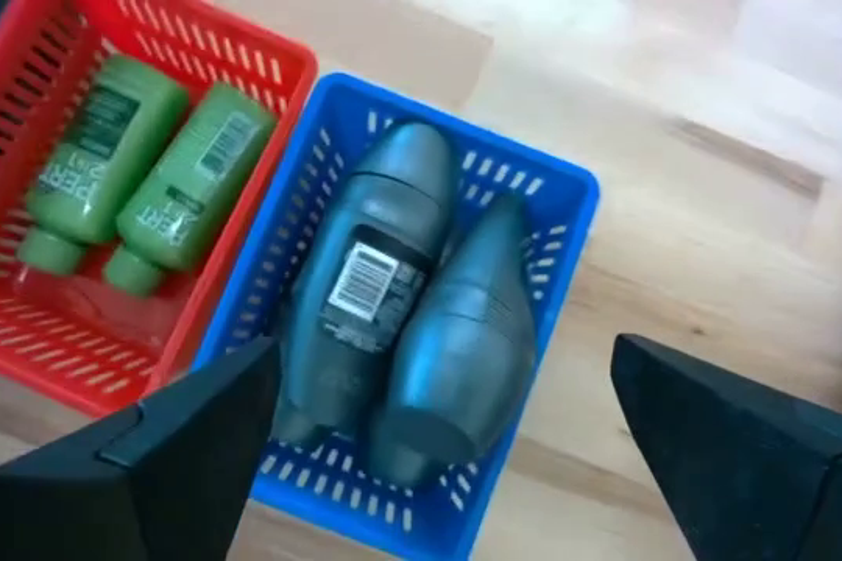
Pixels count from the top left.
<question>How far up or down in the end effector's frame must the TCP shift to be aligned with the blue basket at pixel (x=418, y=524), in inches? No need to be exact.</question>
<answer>4 in down</answer>
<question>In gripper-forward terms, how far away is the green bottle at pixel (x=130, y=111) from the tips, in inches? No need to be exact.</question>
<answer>5 in</answer>
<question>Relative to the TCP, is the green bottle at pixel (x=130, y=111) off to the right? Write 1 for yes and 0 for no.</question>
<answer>0</answer>
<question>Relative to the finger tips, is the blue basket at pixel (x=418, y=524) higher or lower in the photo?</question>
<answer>lower</answer>
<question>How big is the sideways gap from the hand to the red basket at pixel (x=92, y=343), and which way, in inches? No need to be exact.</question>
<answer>6 in to the left</answer>
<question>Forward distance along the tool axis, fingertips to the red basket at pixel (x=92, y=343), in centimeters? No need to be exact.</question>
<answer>9 cm</answer>
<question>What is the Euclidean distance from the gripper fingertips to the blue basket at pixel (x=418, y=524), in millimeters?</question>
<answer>102 mm</answer>
